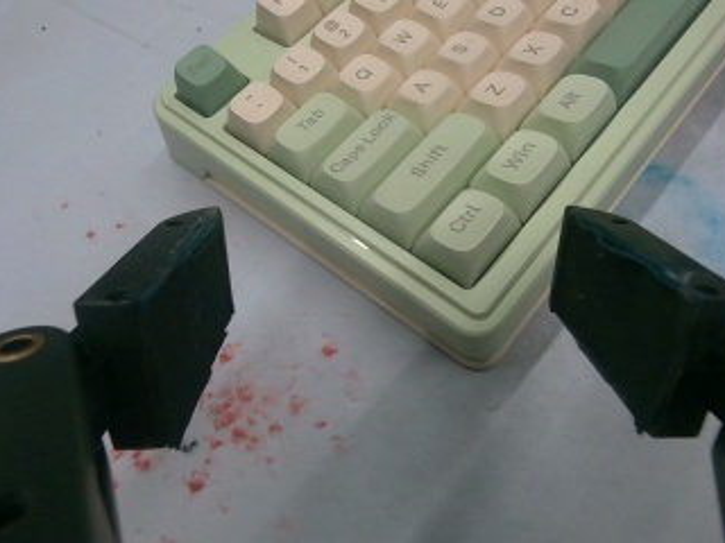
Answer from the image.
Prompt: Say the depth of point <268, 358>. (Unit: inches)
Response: about 5.7 in

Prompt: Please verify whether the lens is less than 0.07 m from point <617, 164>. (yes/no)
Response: no

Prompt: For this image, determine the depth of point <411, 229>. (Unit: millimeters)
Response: about 125 mm

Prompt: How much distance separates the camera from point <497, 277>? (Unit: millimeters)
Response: about 118 mm

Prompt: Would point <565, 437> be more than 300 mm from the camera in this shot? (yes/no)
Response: no

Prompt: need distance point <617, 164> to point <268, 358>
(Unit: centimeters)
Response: about 11.1 cm

